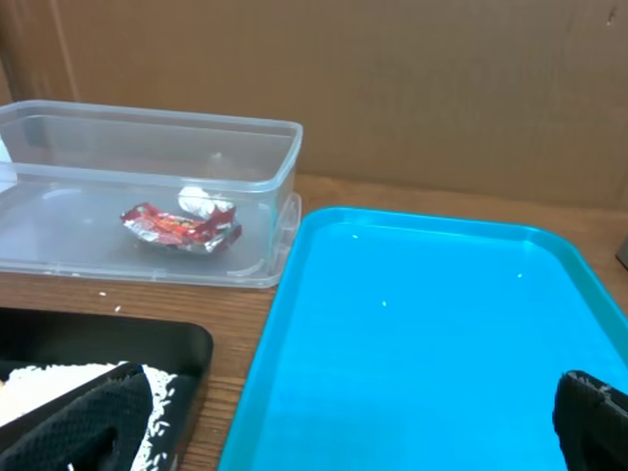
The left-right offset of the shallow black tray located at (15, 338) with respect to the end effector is 0.227 m left.
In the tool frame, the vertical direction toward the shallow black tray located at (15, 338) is down.
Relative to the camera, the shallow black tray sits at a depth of 0.281 m.
